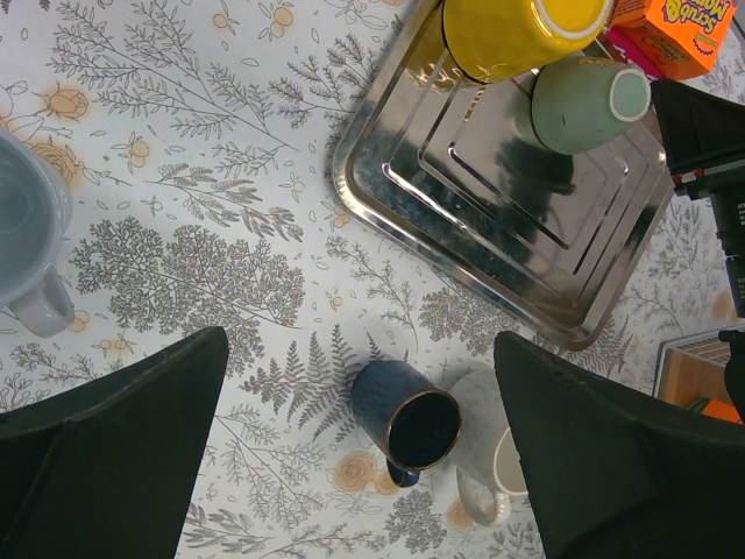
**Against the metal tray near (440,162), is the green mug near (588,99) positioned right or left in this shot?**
right

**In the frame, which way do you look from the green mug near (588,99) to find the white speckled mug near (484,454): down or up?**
down

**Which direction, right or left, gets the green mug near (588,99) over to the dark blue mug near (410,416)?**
left

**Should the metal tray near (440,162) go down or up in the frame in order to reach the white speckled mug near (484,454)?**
down

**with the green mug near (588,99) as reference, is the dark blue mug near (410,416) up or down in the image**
down

